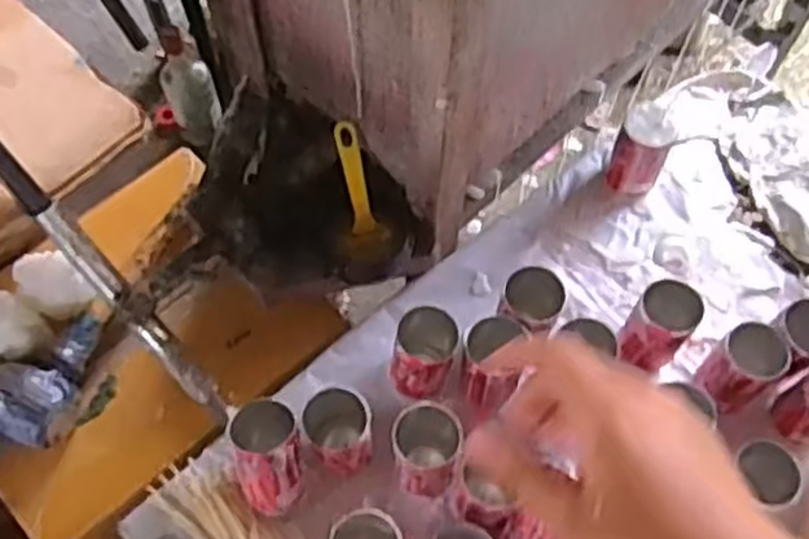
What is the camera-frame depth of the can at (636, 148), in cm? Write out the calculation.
Edges: (658, 101), (615, 194)
True size across the line of sight ~ 9.9 cm
Apparent size = sqrt((658 - 615)**2 + (194 - 101)**2) = 102 px
Focal length ~ 880 px
Distance from the camera = focal length * true size / apparent size = 880 * 9.9 / 102 = 85.4 cm
